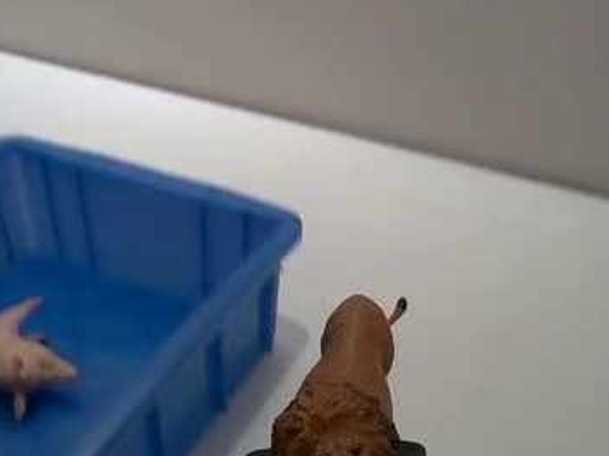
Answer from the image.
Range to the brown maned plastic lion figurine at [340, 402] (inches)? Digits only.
6.4
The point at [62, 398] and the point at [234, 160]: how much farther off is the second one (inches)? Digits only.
8.6
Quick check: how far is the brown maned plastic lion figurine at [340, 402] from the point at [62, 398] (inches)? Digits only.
7.3
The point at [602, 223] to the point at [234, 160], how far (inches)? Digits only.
10.8
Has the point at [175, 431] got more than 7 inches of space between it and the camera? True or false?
True.
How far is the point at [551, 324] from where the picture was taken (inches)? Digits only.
14.9
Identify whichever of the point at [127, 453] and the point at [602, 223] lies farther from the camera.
point at [602, 223]
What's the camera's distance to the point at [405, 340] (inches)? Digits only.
14.1
